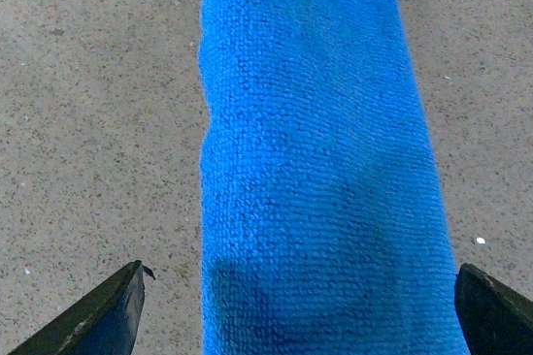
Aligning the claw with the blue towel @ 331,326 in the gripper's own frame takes 1.1 cm right and 1.6 cm down.
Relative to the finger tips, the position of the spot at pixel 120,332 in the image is lower.
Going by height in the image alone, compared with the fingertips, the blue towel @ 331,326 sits lower.
